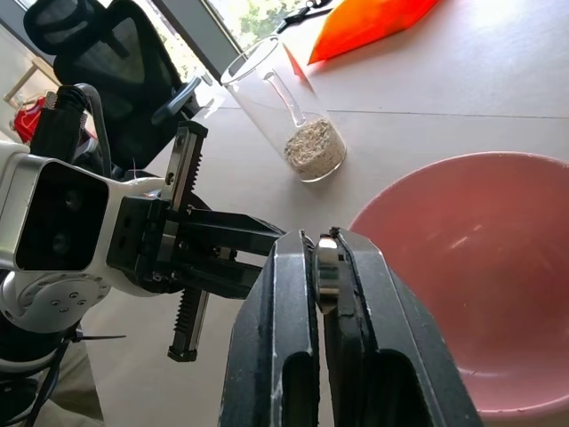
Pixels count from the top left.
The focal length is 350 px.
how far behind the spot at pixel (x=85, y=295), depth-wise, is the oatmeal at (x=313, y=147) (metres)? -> 0.11 m
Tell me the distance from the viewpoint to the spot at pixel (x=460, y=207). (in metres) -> 0.21 m
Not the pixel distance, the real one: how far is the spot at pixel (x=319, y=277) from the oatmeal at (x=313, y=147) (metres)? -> 0.29 m
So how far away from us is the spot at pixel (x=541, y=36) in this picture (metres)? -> 0.31 m
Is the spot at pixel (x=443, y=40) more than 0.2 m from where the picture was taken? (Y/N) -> Y
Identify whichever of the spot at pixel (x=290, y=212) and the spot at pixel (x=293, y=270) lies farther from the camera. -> the spot at pixel (x=290, y=212)
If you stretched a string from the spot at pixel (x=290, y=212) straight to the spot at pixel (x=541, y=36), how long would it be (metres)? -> 0.27 m
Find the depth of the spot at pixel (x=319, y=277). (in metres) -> 0.07 m
